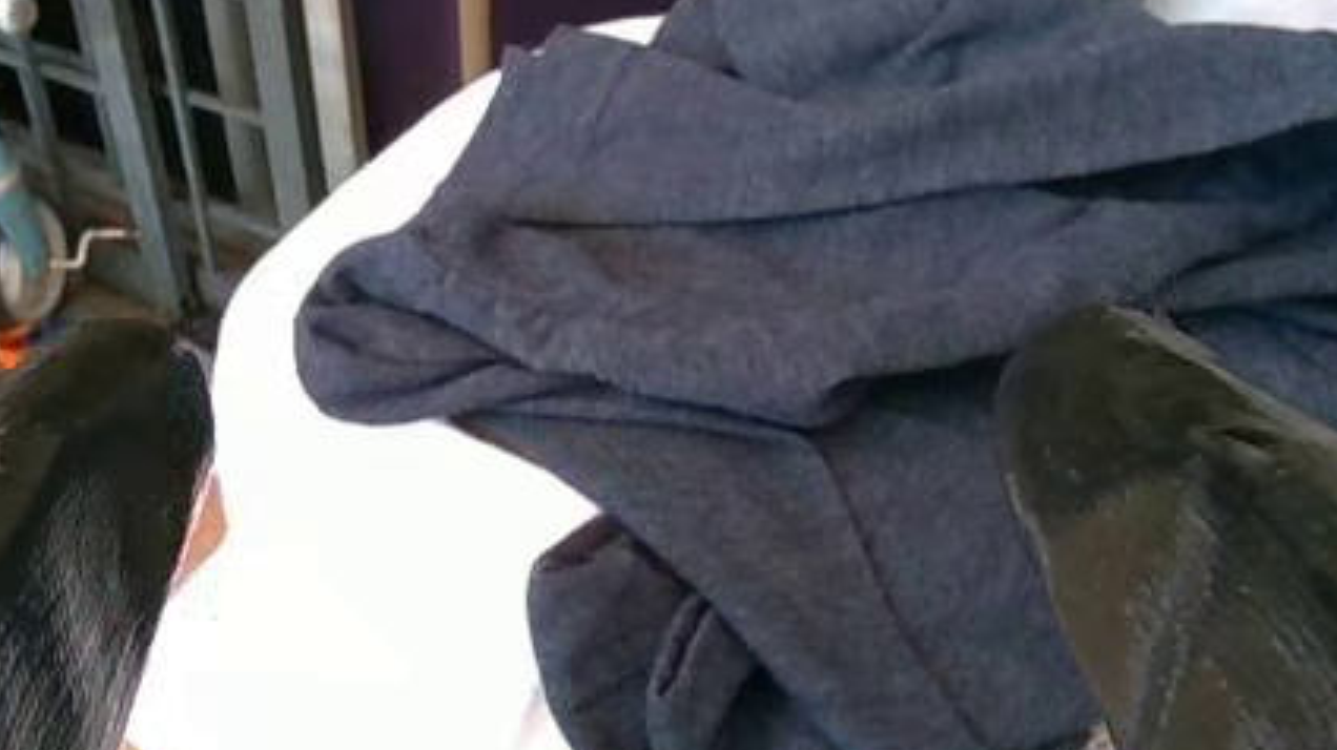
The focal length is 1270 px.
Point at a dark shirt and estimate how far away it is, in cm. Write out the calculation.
Pixel: (963, 323)
Opposite edges: (558, 721), (1241, 26)
Size in the image = √((1241 − 558)² + (721 − 26)²) = 974 px
Physical size ≈ 15.8 cm
Depth = focal length × physical size ÷ size in the image = 1270 × 15.8 ÷ 974 = 20.6 cm
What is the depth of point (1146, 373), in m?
0.09
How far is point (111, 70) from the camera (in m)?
1.17
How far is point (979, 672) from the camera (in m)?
0.20
